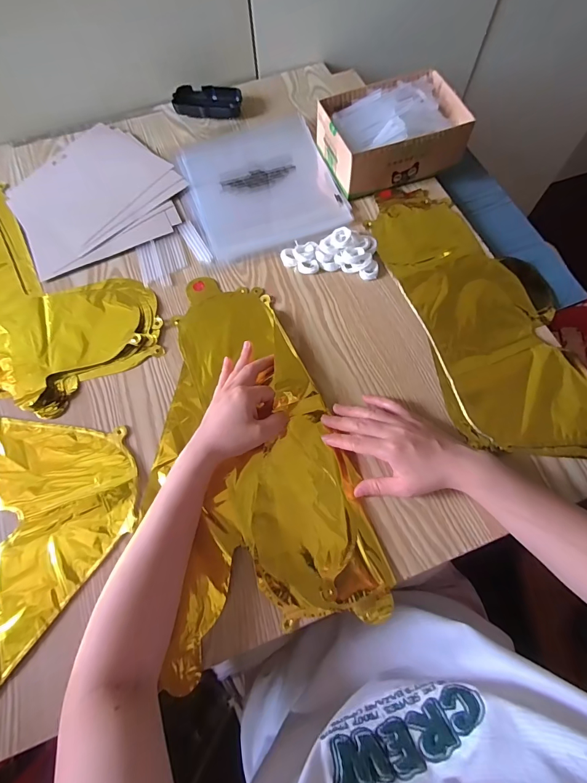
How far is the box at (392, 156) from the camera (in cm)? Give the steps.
Edge pixels: (322, 156), (472, 114)
Physical span ~ 22.1 cm
Apparent span = sqrt((472 - 322)**2 + (156 - 114)**2) = 156 px
Focal length ~ 380 px
Depth = focal length * physical span / apparent span = 380 * 22.1 / 156 = 53.8 cm
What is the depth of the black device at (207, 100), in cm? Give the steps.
Edge pixels: (171, 100), (242, 104)
Physical span ~ 11.4 cm
Apparent span = sqrt((242 - 171)**2 + (104 - 100)**2) = 71 px
Depth = focal length * physical span / apparent span = 380 * 11.4 / 71 = 61.0 cm
